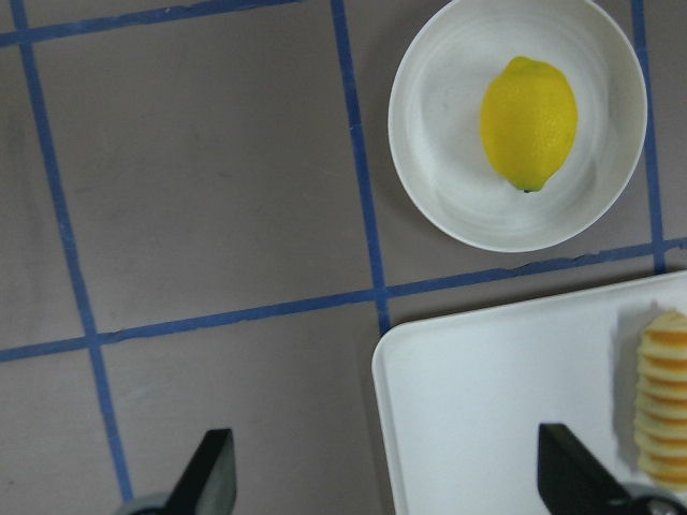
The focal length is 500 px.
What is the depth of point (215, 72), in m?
0.38
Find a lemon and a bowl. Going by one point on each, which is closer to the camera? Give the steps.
Lemon: pixel (528, 129), depth ≈ 33.7 cm
Bowl: pixel (468, 42), depth ≈ 38.2 cm
Depths: 33.7 < 38.2
Closer to the camera: lemon
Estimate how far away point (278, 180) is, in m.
0.40
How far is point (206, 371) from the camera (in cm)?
41.4
